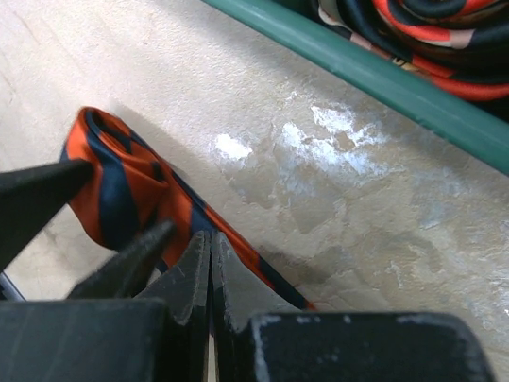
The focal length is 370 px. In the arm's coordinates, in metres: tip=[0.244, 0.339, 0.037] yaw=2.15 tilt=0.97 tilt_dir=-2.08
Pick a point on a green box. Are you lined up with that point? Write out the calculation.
Green box: pixel (264, 8)
Spot straight below the gripper: (242, 231)
Error right in the image ≈ 0.055 m
Error up in the image ≈ 0.055 m
Image right, in the arm's axes = (cos(yaw), sin(yaw)) = (cos(2.15), sin(2.15)) = (-0.547, 0.837)
Image up, in the arm's axes = (-sin(yaw), cos(yaw)) = (-0.837, -0.547)
Move = error right × image right + error up × image up = 0.055 × (-0.547, 0.837) + 0.055 × (-0.837, -0.547) = (-0.076, 0.016) m
Target = tip + move = (0.244, 0.339) + (-0.076, 0.016) = (0.168, 0.355) m
Distance to move = √((-0.076)² + 0.016²) = 0.078 m
Lined up (within 0.02 m)? 0.078 ≥ 0.02, so no
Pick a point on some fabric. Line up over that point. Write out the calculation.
Fabric: pixel (134, 191)
Spot straight below the gripper: (242, 231)
Error right in the image ≈ -0.041 m
Error up in the image ≈ 0.019 m
Image right, in the arm's axes = (cos(yaw), sin(yaw)) = (cos(2.15), sin(2.15)) = (-0.547, 0.837)
Image up, in the arm's axes = (-sin(yaw), cos(yaw)) = (-0.837, -0.547)
Move = error right × image right + error up × image up = -0.041 × (-0.547, 0.837) + 0.019 × (-0.837, -0.547) = (0.007, -0.045) m
Target = tip + move = (0.244, 0.339) + (0.007, -0.045) = (0.251, 0.294) m
Distance to move = √(0.007² + (-0.045)²) = 0.046 m
Lined up to begin with (within 0.02 m)? 0.046 ≥ 0.02, so no
